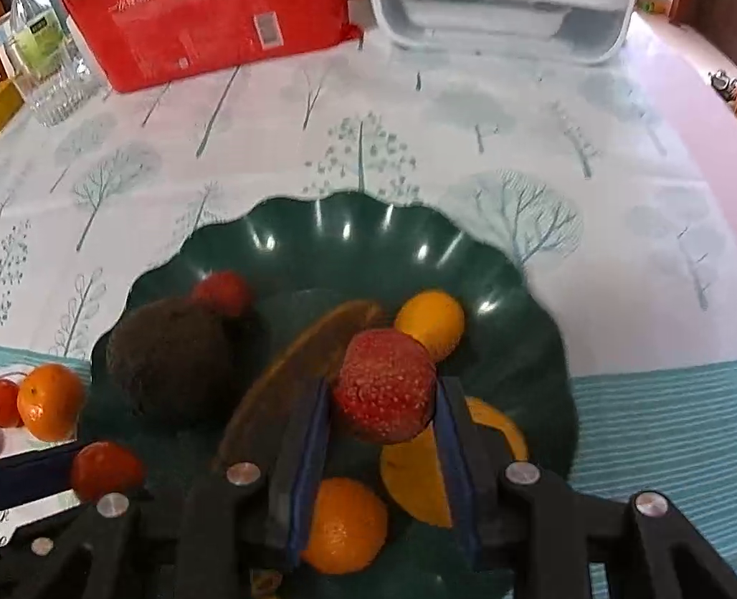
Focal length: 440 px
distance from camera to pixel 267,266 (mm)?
241mm
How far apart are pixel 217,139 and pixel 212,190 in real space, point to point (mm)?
64mm
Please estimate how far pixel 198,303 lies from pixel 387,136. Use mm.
194mm
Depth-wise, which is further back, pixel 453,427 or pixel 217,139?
Pixel 217,139
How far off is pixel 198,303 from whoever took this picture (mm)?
188mm
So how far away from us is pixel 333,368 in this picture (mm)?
177mm
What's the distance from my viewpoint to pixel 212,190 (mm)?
298mm
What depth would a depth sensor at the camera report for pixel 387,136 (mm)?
308mm
